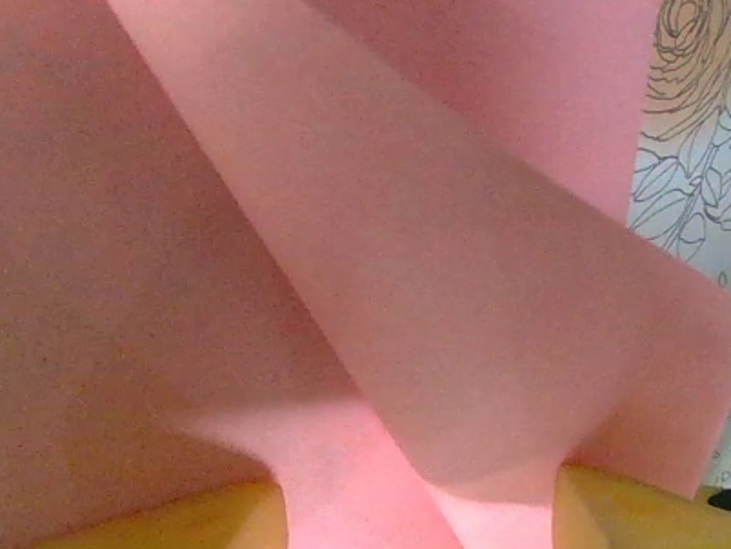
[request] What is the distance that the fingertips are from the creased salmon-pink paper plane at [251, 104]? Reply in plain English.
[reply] From the fingertips, the distance to the creased salmon-pink paper plane at [251, 104] comes to 56 millimeters.
